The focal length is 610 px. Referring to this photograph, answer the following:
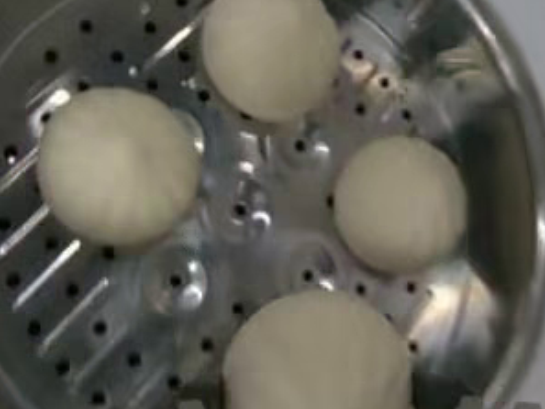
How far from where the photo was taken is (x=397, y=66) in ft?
1.17

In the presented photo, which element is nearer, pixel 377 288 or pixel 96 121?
pixel 96 121

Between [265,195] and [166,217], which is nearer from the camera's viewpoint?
[166,217]

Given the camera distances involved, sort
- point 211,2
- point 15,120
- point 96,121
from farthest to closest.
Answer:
1. point 211,2
2. point 15,120
3. point 96,121

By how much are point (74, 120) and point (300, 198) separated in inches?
4.92

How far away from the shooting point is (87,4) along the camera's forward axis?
327 mm

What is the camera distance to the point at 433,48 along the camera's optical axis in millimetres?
337

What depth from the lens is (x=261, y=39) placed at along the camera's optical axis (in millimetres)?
306

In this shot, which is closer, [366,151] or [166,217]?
[166,217]

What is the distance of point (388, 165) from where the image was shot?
0.32m

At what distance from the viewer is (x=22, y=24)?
1.007ft

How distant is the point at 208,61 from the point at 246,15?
0.103 feet

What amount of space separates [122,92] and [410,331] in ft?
0.64

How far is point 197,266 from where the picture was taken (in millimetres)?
315

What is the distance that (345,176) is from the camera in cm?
33.0

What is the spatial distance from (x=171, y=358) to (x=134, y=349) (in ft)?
0.06

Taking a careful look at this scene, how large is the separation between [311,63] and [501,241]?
0.444ft

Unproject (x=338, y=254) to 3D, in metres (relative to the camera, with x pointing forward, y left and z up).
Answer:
(0.334, -0.037, -0.028)

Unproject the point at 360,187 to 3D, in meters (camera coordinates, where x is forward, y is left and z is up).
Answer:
(0.319, -0.047, 0.008)

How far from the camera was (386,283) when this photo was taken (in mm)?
336

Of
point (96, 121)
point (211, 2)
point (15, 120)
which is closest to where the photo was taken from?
point (96, 121)

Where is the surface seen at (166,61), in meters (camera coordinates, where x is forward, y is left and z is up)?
(0.335, 0.057, 0.076)

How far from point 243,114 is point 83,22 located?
9.5 cm
